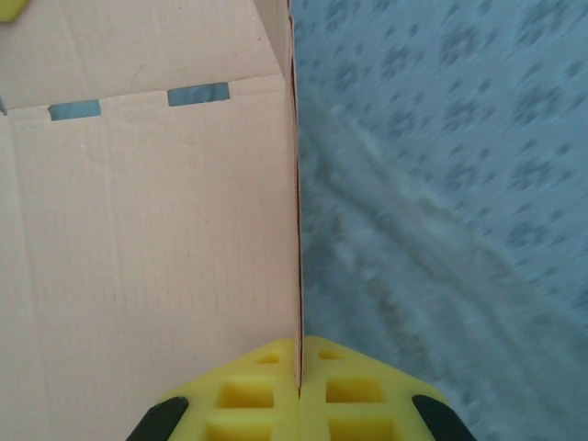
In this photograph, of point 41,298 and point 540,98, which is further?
point 540,98

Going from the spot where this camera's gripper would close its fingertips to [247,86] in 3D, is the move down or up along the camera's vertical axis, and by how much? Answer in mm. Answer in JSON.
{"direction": "up", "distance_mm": 74}

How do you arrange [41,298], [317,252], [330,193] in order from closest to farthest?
[41,298] < [317,252] < [330,193]

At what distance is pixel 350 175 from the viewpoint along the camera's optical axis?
1.605ft

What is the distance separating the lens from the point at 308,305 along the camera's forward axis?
1.193 feet

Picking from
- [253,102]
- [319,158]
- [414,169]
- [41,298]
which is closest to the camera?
[253,102]

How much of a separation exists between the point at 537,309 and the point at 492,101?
10.70 inches

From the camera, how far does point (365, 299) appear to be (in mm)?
387

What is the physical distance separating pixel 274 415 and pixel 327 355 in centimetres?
2.5

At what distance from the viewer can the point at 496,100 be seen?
43.4 cm

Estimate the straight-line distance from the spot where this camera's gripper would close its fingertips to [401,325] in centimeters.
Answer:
32.2

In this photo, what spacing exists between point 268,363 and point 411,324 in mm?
347

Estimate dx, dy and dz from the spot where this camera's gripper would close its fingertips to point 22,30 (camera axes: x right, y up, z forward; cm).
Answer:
(-8.4, 9.3, 1.5)

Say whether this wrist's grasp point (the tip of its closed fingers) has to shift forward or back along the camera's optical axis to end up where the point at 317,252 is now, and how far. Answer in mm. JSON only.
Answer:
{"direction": "forward", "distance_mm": 309}

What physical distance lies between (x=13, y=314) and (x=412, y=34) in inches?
19.87

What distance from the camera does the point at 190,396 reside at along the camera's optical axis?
2.56 inches

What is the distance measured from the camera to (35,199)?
0.119m

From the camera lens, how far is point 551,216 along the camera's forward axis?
0.451 metres

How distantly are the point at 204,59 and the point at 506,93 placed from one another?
1.432 feet

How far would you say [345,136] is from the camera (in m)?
0.532

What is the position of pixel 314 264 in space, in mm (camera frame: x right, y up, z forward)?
(21, -47, 393)

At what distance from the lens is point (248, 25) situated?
0.323 feet

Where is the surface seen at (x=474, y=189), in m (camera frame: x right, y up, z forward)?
(0.253, 0.044, 0.503)

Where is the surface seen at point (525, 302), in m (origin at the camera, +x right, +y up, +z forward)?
(0.297, -0.106, 0.460)

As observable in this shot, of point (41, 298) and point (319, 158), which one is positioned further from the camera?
point (319, 158)

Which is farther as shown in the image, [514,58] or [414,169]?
[414,169]

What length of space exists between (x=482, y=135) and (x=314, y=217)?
247 mm
